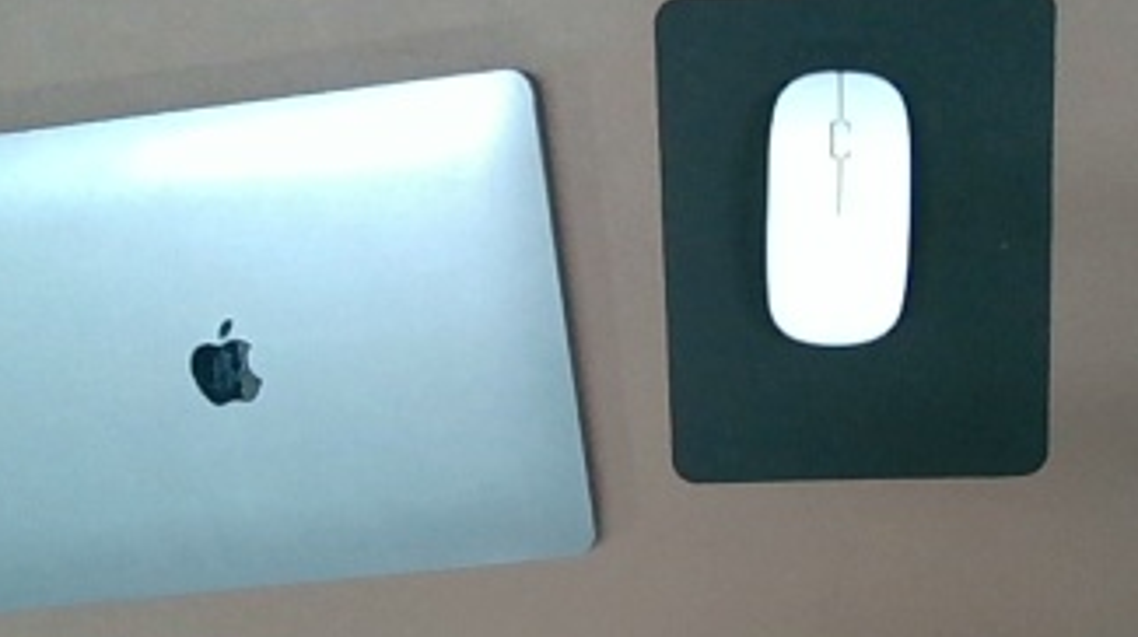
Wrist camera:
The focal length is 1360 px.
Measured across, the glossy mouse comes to 5.7 cm.
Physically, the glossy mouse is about 11.1 cm in length.
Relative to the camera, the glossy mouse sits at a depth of 54.9 cm.
